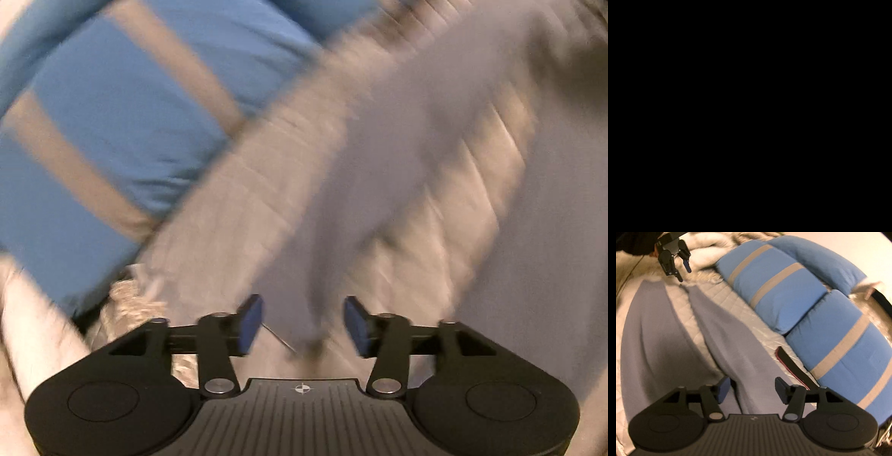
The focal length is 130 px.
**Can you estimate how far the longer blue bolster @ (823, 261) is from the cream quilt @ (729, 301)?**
51.9 cm.

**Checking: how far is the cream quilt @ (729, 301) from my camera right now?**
53.0 cm.

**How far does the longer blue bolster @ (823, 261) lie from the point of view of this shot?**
46.5 cm.

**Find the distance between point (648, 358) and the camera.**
15.7 cm.

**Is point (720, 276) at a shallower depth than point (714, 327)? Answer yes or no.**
No.

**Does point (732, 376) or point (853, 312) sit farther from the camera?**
Point (853, 312).

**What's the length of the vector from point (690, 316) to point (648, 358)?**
18.7 cm.

